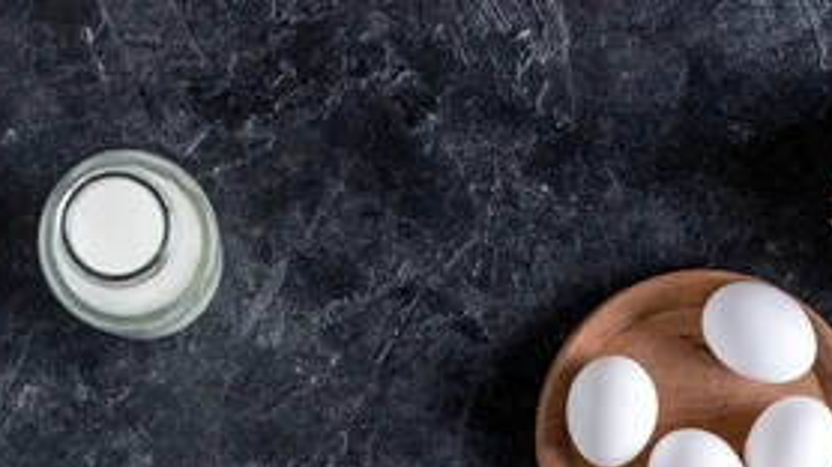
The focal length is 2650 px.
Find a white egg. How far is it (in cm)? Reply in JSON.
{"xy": [758, 333], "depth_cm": 127.7}
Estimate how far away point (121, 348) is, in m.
1.354
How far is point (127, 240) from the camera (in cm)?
127.3
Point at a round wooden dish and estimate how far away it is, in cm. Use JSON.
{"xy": [707, 408], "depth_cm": 132.7}
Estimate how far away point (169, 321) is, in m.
1.328
